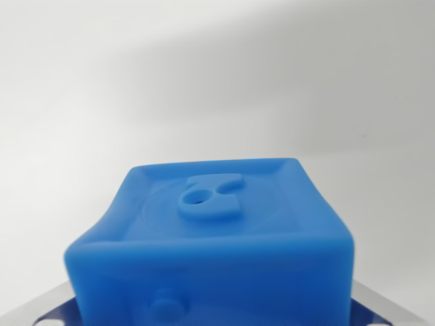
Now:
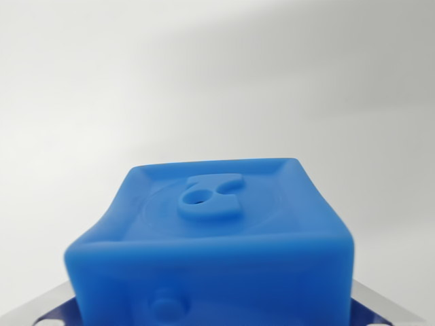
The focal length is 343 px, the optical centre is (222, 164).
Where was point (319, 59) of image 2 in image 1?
[329, 85]
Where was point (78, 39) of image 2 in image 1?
[23, 68]
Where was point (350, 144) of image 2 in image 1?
[370, 188]
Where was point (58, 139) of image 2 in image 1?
[5, 190]
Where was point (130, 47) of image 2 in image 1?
[89, 76]
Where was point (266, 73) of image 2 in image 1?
[263, 104]
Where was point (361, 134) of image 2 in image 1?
[384, 176]
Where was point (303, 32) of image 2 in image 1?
[308, 52]
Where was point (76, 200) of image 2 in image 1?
[32, 261]
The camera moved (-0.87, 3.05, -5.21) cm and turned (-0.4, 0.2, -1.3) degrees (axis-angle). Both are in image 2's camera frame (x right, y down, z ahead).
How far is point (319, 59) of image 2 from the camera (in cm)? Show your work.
In image 1: (329, 85)
Lens distortion: small
Without the rotation = (329, 85) rotated by (0.4, -0.2, 1.3) degrees = (330, 85)
Parallax in y = 85 - 59 = 26 px
Pixels from centre = 85 - 164 = -79 px
Depth = (focal length * move down - pixels from centre * move ahead) / parallax = (343 * 3.05 - (-79) * (-5.21)) / 26 = (1046.15 - 411.59) / 26 = 634.56 / 26 = 24.4 cm
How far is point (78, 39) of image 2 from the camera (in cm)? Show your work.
In image 1: (23, 68)
Lens distortion: small
Without the rotation = (23, 68) rotated by (0.4, -0.2, 1.3) degrees = (23, 61)
Parallax in x = 23 - 78 = -55 px
Pixels from centre = 23 - 222 = -199 px
Depth = (focal length * move right - pixels from centre * move ahead) / parallax = (343 * (-0.87) - (-199) * (-5.21)) / (-55) = (-298.41 - 1036.79) / (-55) = -1335.2 / (-55) = 24.3 cm
